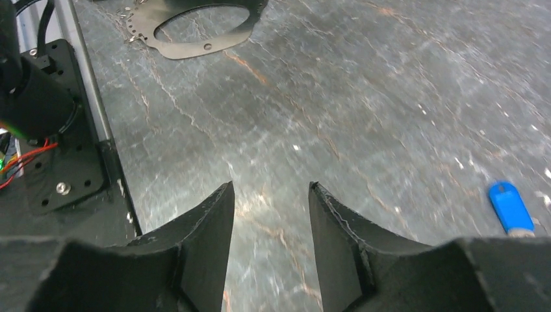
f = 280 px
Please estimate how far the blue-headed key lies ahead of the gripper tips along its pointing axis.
about 4.2 centimetres
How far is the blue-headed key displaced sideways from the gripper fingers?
19.5 centimetres to the right
